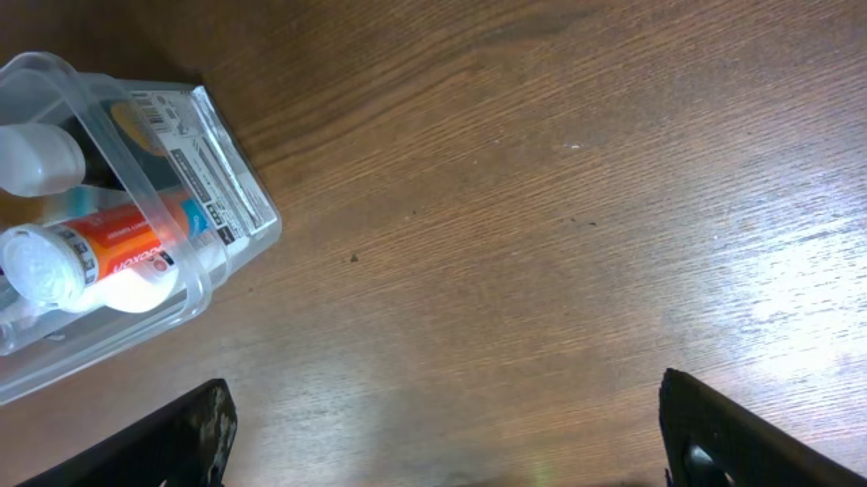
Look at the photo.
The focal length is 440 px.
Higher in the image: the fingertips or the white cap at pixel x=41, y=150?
The white cap at pixel x=41, y=150
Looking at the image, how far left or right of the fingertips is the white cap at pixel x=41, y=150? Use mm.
Left: 163 millimeters
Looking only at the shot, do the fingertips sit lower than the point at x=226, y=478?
No
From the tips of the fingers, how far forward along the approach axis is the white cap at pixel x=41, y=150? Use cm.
10.8 centimeters
